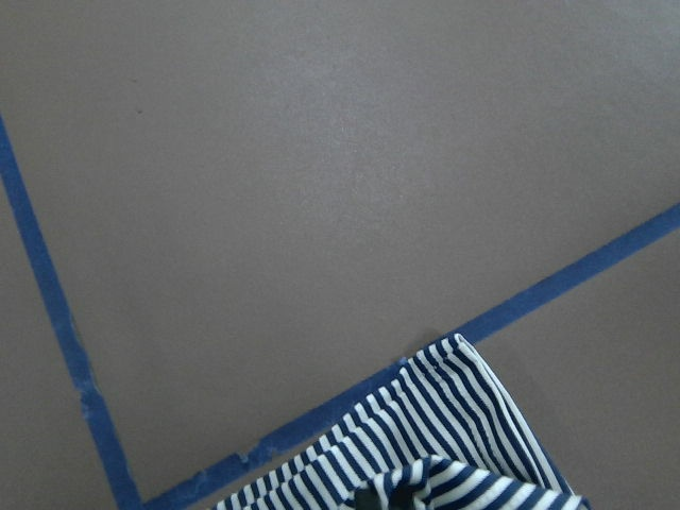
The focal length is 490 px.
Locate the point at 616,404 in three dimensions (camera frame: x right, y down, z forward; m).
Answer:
(0.118, 0.065, 0.209)

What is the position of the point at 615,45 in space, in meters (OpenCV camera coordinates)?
(0.152, -0.116, 0.272)

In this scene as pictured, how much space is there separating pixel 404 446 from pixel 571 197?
0.473 ft

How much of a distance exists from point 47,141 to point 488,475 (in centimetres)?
26.9

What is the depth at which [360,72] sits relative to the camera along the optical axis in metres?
0.27

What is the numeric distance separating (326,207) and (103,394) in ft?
0.44

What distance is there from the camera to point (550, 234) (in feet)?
0.77

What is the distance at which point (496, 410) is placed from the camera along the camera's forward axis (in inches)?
7.95

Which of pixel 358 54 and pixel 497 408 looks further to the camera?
pixel 358 54

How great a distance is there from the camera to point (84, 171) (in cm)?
25.8

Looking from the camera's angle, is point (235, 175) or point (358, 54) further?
point (358, 54)

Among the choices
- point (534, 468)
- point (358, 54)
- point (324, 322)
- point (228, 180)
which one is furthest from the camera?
point (358, 54)

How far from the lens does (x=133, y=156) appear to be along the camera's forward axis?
26.0 cm

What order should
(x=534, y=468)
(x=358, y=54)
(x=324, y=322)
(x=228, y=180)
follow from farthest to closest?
(x=358, y=54) → (x=228, y=180) → (x=324, y=322) → (x=534, y=468)

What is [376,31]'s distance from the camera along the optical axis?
28.1cm

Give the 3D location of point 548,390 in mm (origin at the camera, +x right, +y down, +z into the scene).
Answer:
(90, 59, 212)

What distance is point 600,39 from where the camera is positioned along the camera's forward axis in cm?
27.3

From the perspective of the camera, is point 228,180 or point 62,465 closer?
point 62,465

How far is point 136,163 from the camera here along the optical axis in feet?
0.85

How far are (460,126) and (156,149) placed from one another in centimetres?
16.1

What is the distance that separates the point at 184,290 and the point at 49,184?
9.7cm

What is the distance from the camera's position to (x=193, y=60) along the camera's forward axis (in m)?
0.28

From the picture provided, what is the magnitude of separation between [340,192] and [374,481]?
0.440 ft
